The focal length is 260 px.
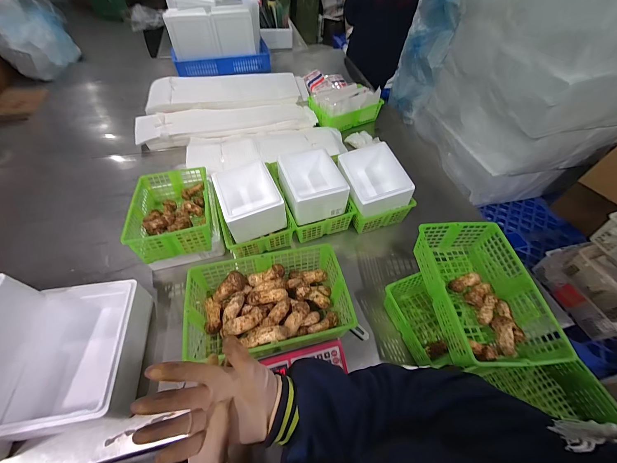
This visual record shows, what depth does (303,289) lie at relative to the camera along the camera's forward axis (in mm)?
607

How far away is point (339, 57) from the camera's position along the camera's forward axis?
186.3 centimetres

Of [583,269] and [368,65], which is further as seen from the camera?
[368,65]

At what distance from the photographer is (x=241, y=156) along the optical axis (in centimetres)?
107.0

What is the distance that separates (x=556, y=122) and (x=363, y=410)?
1594mm

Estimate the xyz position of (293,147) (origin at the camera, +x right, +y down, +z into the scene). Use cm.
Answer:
(-6.4, -34.8, 109.6)

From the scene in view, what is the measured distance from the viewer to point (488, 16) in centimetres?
134.8

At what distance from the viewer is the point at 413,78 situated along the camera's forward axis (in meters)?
2.081

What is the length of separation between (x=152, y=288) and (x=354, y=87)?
127.4 cm

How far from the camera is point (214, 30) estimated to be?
1460 mm

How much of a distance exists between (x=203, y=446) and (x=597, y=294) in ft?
5.418

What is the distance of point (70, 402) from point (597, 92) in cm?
207.7

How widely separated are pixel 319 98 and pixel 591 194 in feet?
5.480

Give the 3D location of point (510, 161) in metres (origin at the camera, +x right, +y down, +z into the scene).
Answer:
(1.146, -0.396, 1.506)

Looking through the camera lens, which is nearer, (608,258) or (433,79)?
(608,258)

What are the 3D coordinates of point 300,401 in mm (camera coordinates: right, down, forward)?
(-10, 209, 323)

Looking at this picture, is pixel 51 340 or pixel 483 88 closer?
pixel 51 340

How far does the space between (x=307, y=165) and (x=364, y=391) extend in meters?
0.793

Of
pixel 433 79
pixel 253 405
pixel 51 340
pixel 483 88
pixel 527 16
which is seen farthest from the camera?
pixel 433 79

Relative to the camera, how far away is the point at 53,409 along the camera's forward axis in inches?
22.90

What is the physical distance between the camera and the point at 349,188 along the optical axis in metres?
0.827

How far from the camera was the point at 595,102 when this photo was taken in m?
1.149

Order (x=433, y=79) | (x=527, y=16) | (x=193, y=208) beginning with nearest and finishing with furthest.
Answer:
1. (x=193, y=208)
2. (x=527, y=16)
3. (x=433, y=79)
